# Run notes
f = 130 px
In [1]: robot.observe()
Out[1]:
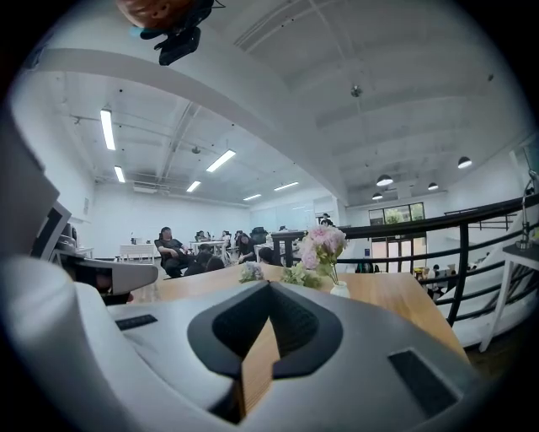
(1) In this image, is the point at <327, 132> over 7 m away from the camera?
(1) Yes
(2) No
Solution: (2)
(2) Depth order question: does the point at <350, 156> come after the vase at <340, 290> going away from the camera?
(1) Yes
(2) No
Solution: (1)
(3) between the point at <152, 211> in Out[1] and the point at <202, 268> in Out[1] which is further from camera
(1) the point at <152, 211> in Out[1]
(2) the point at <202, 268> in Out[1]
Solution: (1)
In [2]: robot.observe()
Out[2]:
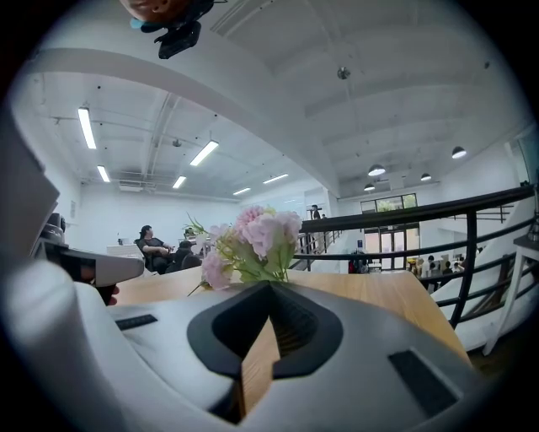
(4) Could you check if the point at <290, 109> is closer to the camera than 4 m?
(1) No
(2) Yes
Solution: (2)
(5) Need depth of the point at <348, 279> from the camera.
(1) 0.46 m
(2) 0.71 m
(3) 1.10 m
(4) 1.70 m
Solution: (1)
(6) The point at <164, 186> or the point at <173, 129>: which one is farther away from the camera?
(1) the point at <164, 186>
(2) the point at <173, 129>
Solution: (1)
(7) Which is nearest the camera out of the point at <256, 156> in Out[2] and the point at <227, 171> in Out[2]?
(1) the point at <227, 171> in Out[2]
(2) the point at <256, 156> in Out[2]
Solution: (2)
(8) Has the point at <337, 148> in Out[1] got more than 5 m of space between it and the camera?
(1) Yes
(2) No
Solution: (2)
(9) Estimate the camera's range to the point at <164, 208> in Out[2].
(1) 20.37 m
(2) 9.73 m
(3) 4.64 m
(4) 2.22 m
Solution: (3)
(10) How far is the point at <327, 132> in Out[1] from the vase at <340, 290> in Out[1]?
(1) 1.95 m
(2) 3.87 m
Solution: (2)
